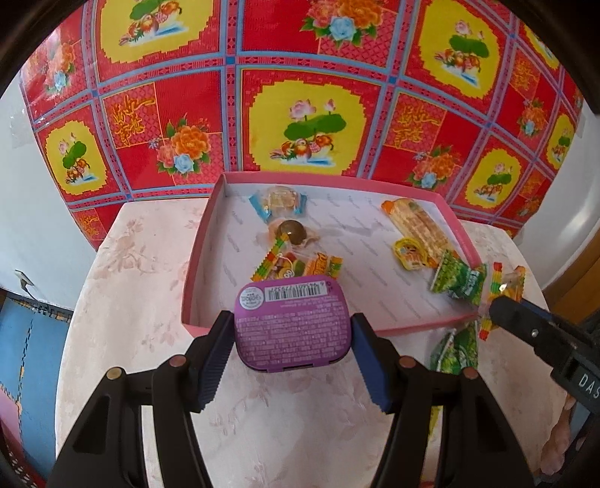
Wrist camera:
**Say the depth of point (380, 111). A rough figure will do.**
18 centimetres

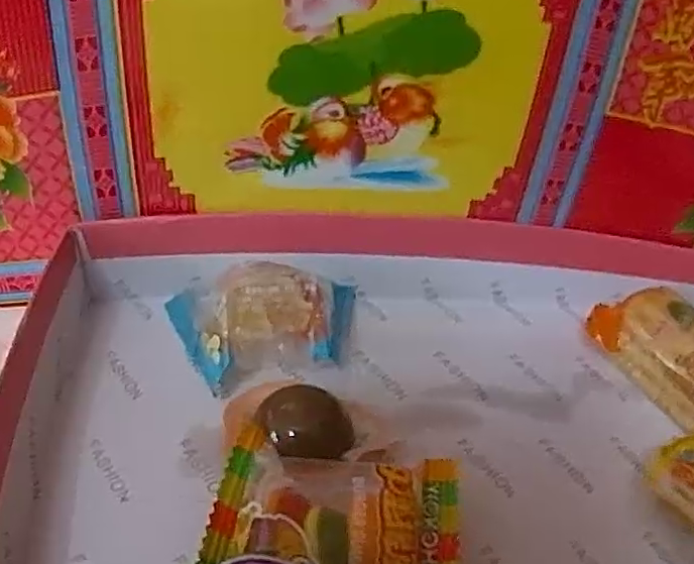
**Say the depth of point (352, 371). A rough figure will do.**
19 centimetres

